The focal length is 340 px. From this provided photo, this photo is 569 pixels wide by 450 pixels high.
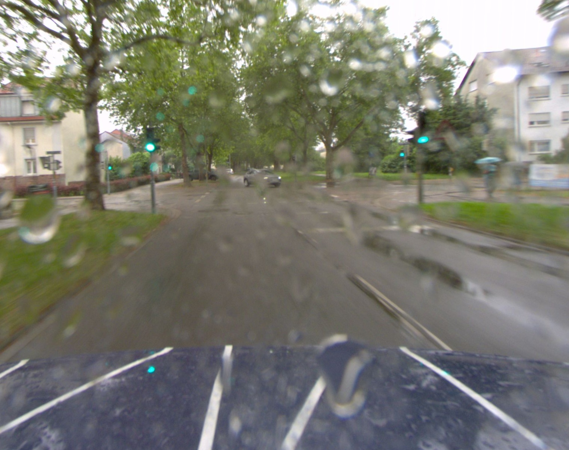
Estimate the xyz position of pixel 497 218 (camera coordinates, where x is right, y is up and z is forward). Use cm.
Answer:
(518, 24, 964)

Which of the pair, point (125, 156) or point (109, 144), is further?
point (125, 156)

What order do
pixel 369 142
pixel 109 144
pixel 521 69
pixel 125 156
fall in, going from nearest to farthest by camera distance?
1. pixel 521 69
2. pixel 109 144
3. pixel 125 156
4. pixel 369 142

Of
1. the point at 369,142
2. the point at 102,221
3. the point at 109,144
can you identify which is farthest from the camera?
the point at 369,142

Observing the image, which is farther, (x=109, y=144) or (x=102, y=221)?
(x=109, y=144)

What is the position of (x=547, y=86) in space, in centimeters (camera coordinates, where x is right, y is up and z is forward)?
(2646, 1447, 3829)

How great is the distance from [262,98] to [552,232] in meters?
22.1

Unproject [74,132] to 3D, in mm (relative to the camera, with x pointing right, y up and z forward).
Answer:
(-21982, 9399, 31449)

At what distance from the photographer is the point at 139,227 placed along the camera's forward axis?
9174mm

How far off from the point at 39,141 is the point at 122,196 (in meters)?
12.3

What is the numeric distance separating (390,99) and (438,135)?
60.8 ft

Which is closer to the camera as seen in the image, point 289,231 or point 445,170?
point 289,231

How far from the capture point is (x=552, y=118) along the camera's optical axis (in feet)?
127

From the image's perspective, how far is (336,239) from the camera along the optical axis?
27.7 feet

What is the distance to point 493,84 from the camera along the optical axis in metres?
41.7

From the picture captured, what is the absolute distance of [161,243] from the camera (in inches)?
314

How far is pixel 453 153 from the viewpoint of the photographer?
40.2m

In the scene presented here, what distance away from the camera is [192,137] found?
41.6m

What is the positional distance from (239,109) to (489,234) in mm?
33269

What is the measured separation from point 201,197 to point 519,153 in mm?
34934

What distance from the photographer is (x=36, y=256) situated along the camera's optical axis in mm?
6098

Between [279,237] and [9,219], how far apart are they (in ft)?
44.7

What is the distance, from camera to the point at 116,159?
141ft
